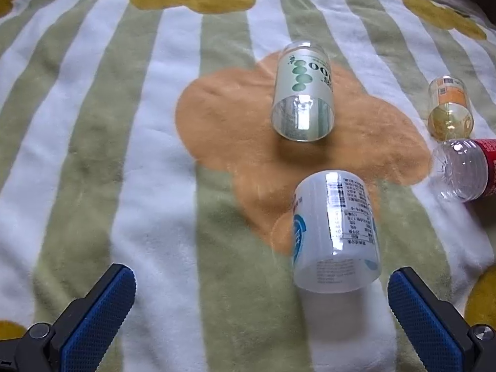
Measuring horizontal pixel position from the image's left edge, is the green-labelled cup at column 302, row 98 farther from that edge than the small yellowish cup at column 450, row 108?
no

A robot ignoring depth compares the image sizes of the white cup at column 334, row 230 and the small yellowish cup at column 450, row 108. Would it overestimate or underestimate the true size of the small yellowish cup at column 450, row 108 relative to the white cup at column 334, row 230?
underestimate

To pass between the white cup at column 334, row 230 and the small yellowish cup at column 450, row 108 without going around either, which side of the small yellowish cup at column 450, row 108 should the fingers skim past, left or right?
left

If depth is the z coordinate along the optical axis, pointing away from the lens, is the depth of the white cup at column 334, row 230 higher than that of the small yellowish cup at column 450, row 108?
no

